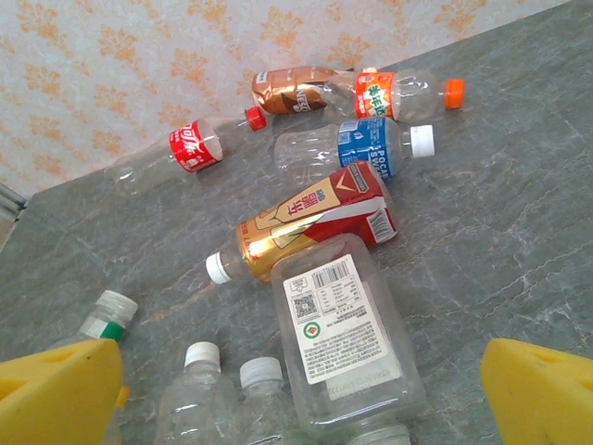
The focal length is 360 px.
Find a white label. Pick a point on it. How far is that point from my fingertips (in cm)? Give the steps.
Where the fingertips would meet: at (301, 355), depth ≈ 9.3 cm
White label: at (340, 337), depth ≈ 25.8 cm
Ahead = object depth - fingertip depth = 25.8 - 9.3 = 16.5 cm
Right of the fingertips ≈ 2.8 cm
Down from the fingertips ≈ 4.9 cm
Distance = √(ahead² + right² + down²) = √(16.5² + 2.8² + 4.9²) = 17.4 cm
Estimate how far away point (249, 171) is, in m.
0.48
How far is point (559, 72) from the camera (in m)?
0.38
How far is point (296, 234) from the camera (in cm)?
31.5
